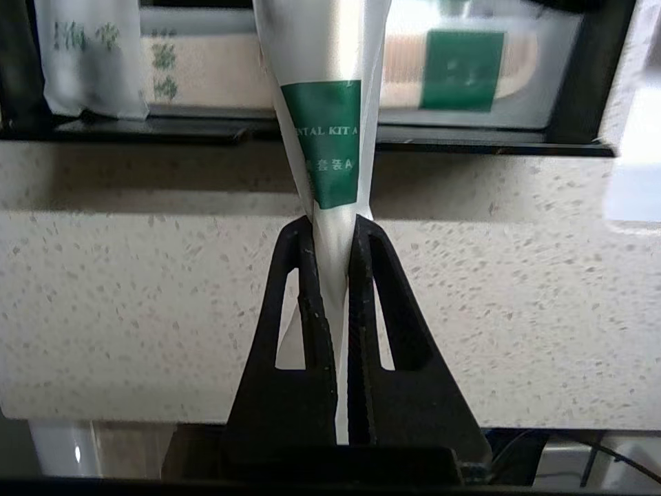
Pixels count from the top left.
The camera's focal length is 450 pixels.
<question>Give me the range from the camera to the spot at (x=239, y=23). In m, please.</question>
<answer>0.165 m</answer>
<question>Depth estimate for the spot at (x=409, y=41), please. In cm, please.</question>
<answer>17.0 cm</answer>
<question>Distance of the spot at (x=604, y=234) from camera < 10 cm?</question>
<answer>Nope</answer>
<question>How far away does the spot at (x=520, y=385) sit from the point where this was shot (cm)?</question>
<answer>26.4 cm</answer>
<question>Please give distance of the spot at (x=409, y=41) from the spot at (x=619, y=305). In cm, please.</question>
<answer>18.4 cm</answer>
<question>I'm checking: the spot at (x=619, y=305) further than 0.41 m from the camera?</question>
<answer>Nope</answer>
